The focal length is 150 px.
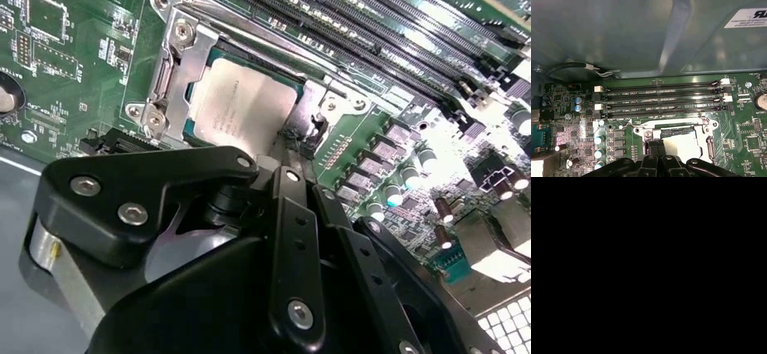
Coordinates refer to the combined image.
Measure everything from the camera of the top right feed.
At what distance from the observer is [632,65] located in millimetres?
151

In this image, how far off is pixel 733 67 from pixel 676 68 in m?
0.069

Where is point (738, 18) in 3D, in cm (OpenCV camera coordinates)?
(5.0, -3.9, 8.0)

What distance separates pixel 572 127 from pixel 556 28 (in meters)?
0.124

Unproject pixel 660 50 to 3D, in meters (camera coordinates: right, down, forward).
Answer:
(0.010, -0.032, 0.120)

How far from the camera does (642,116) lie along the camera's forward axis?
17.7 centimetres

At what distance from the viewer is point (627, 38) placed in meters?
0.098

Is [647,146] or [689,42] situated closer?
[689,42]

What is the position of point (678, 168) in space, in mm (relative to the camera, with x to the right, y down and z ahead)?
(18, 48, 90)

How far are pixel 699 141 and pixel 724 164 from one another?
42mm

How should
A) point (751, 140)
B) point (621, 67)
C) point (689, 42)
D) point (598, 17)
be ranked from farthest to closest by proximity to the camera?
point (751, 140) → point (621, 67) → point (689, 42) → point (598, 17)

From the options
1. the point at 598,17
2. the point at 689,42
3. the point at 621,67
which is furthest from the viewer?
the point at 621,67

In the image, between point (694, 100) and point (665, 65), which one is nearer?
point (665, 65)

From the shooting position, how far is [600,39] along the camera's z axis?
9.8 cm

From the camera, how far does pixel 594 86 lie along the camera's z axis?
181 millimetres

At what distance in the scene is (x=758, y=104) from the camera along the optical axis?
179mm

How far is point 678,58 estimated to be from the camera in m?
0.135

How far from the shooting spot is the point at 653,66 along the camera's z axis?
15.6 cm

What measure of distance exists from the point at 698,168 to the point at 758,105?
136 mm

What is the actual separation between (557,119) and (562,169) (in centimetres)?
5.7

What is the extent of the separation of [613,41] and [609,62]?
3.9 cm

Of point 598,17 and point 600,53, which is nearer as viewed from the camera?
point 598,17

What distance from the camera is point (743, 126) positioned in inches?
7.05
